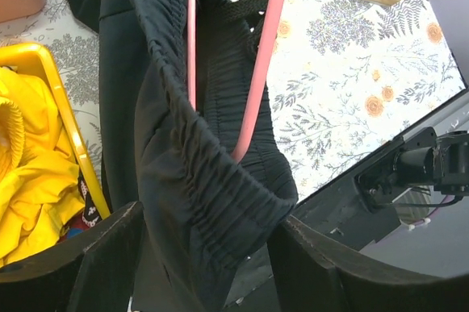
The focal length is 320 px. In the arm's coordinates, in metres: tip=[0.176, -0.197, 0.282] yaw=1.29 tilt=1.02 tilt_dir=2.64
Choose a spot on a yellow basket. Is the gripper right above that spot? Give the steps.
Yellow basket: pixel (31, 59)
Where the gripper would land: (203, 209)
Offset right in the picture ≈ -0.112 m
Offset up in the picture ≈ 0.148 m
Picture right, in the arm's axes = (cos(yaw), sin(yaw)) = (cos(1.29), sin(1.29)) = (0.277, 0.961)
Picture up, in the arm's axes = (-sin(yaw), cos(yaw)) = (-0.961, 0.277)
Move = offset right × picture right + offset up × picture up = -0.112 × (0.277, 0.961) + 0.148 × (-0.961, 0.277) = (-0.173, -0.067) m
New position = tip + move = (0.176, -0.197) + (-0.173, -0.067) = (0.003, -0.264) m
Length of the move = √((-0.173)² + (-0.067)²) = 0.186 m
Lined up (within 0.02 m)? 0.186 ≥ 0.02, so no
